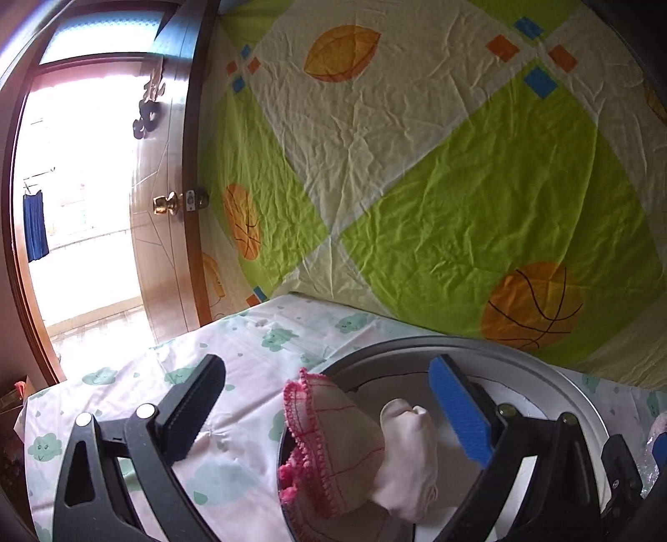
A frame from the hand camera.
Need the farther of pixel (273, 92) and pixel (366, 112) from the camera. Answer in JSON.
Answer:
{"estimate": "pixel (273, 92)"}
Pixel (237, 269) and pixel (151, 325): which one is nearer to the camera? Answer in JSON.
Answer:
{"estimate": "pixel (237, 269)"}
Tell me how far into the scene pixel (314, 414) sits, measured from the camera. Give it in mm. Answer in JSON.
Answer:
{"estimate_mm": 151}
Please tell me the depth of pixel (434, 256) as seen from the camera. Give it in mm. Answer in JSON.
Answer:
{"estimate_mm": 314}
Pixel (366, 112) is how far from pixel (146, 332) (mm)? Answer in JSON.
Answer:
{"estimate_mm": 2532}
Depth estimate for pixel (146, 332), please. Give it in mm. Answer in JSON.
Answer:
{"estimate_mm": 1968}
